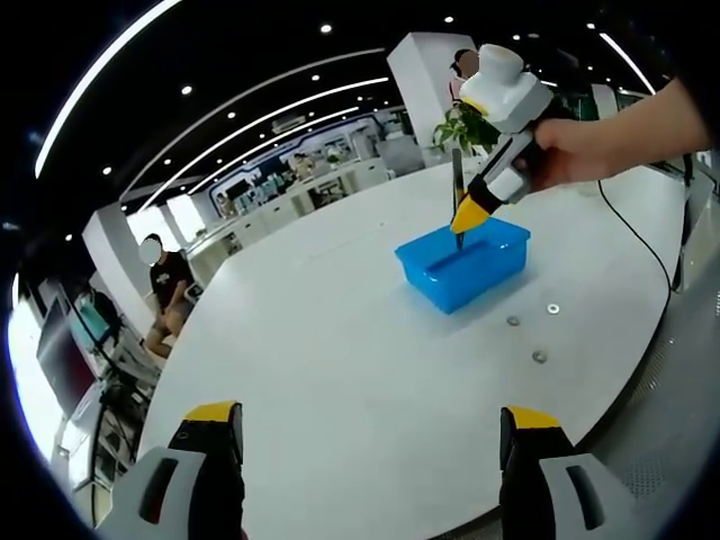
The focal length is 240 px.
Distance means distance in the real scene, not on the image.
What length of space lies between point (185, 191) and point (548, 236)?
6.727 meters

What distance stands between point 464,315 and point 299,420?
8.97 inches

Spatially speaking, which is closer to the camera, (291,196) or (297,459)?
(297,459)

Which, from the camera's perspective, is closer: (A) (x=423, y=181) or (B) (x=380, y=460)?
(B) (x=380, y=460)

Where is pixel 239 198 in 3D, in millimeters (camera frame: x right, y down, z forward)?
(-2807, -1968, 4113)

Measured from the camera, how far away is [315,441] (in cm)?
20.3

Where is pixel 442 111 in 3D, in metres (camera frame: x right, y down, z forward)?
(0.813, -2.118, 2.102)

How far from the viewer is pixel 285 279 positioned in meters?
0.535

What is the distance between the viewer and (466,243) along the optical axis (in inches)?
14.74

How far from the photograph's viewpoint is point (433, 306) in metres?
0.304

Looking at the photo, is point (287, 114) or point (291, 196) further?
point (287, 114)

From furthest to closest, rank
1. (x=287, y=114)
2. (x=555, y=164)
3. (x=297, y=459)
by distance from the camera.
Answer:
(x=287, y=114), (x=297, y=459), (x=555, y=164)

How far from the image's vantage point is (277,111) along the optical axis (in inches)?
130.21

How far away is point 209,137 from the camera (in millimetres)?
2934

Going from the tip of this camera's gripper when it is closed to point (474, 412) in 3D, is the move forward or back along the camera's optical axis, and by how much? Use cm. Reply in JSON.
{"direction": "forward", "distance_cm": 6.3}

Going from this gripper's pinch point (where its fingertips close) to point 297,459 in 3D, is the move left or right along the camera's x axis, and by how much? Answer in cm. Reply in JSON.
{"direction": "left", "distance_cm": 8.0}

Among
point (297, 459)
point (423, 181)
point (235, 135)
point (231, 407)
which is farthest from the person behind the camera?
point (235, 135)

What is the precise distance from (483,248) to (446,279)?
0.567ft

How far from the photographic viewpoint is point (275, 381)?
0.939 feet

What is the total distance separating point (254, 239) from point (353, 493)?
269.9cm

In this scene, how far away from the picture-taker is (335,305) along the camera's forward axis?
38.2 cm

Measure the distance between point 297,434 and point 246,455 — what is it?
7.8cm

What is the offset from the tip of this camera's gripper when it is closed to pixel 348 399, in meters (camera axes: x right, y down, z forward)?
(-0.030, 0.056, 0.119)

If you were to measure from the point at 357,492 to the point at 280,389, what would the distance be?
0.551 feet

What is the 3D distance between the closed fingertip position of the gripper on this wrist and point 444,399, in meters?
0.113

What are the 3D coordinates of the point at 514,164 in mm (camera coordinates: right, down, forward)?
(120, -109, 154)

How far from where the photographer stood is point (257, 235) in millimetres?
2374
